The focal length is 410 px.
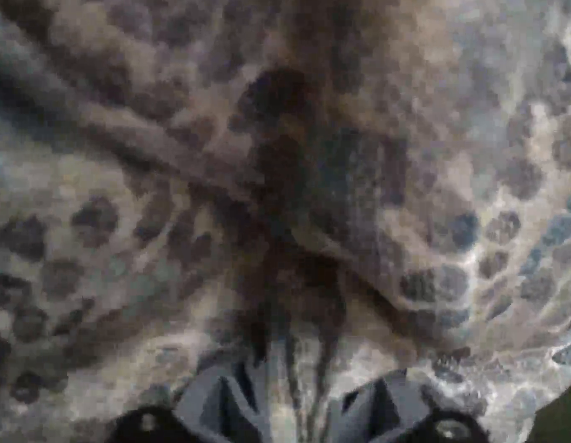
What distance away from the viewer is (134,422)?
76 mm

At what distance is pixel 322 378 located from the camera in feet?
0.29

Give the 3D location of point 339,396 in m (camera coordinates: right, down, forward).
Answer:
(0.011, 0.038, 0.085)

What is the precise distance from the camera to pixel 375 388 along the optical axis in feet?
0.29

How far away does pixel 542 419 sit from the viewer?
0.862 ft

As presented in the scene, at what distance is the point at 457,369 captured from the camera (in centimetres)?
9.2

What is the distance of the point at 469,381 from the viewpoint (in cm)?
9.1

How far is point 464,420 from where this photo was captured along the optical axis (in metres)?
0.07

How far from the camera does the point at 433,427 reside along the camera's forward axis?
0.07 meters

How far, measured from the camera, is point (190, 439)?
7.2 centimetres
